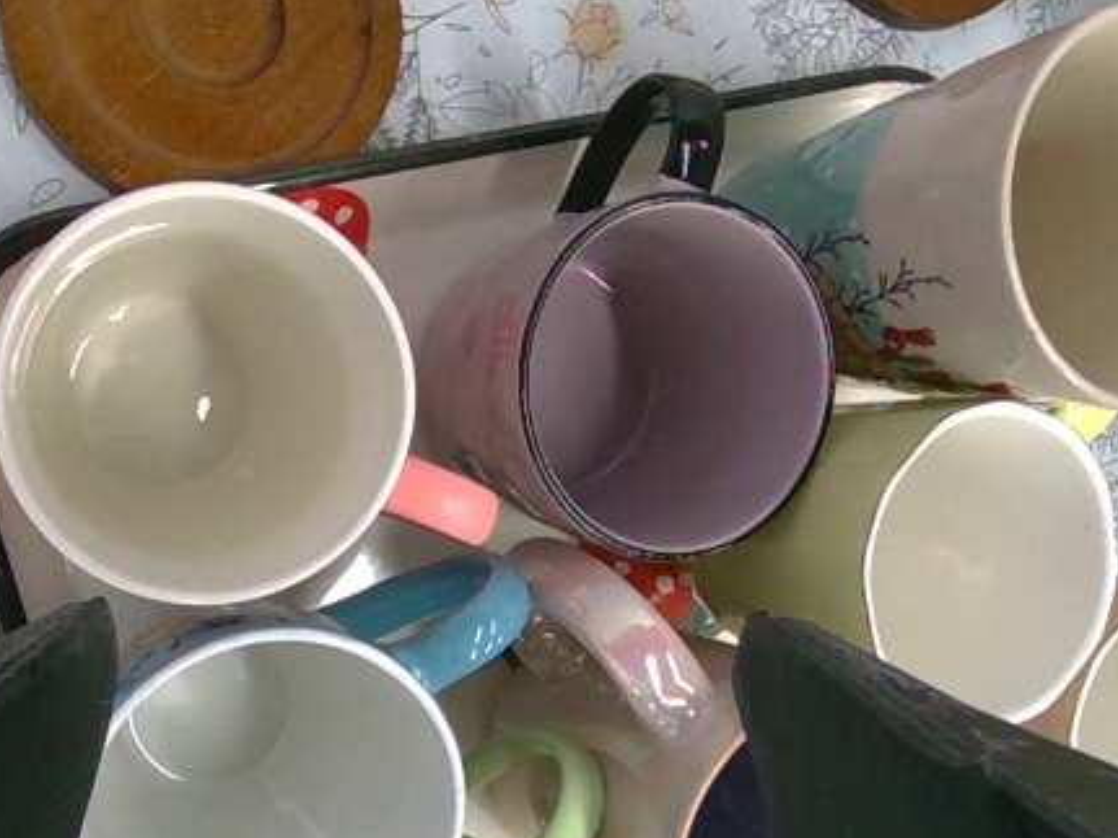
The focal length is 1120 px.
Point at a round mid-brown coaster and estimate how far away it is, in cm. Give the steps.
Location: (201, 14)
Endpoints: (3, 28), (400, 28)
Apparent span = 400 - 3 = 397 px
True span ≈ 10.7 cm
Distance = focal length · true span / apparent span = 1120 · 10.7 / 397 = 30.2 cm
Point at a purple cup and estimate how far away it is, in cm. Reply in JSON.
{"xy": [629, 361], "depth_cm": 35.3}
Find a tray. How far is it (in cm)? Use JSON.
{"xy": [444, 195], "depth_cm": 33.3}
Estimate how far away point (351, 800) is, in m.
0.268
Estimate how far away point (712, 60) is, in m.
0.368
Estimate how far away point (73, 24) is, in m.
0.293
